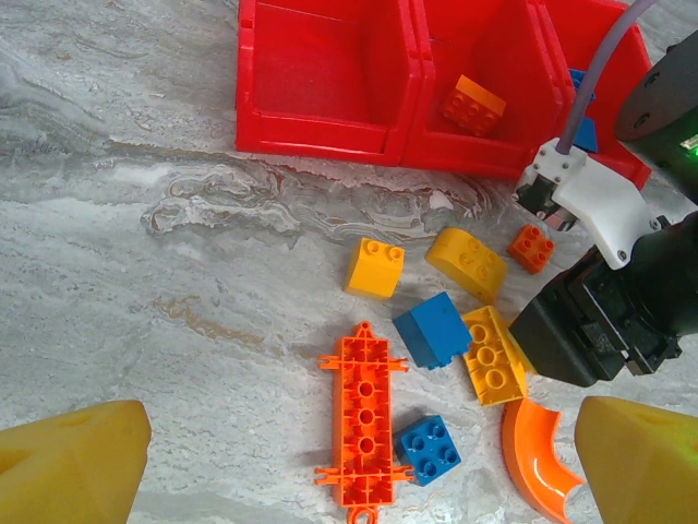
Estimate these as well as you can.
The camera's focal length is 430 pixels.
Taking the top-left corner as the origin, which would have the maximum y pixel coordinate, the small orange brick near column 531, row 250 or the small blue brick near column 432, row 330? Answer: the small blue brick
A scanner reads this picture one horizontal line at a time, beginning with the bottom line. Which of the small blue brick near column 432, row 330 or the small orange brick near column 531, row 250 does it reach first? Answer: the small blue brick
